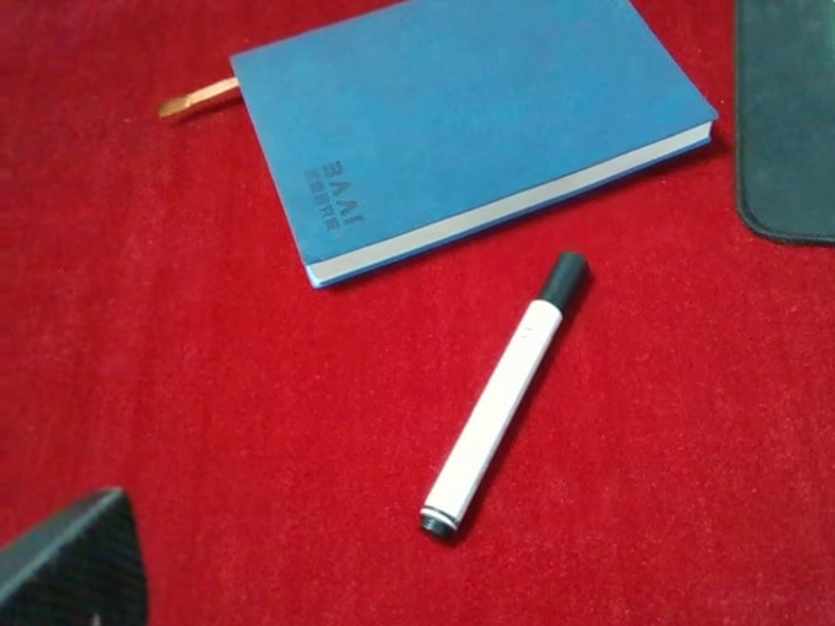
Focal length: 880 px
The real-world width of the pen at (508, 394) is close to 17 mm.
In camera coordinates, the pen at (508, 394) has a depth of 390 mm.
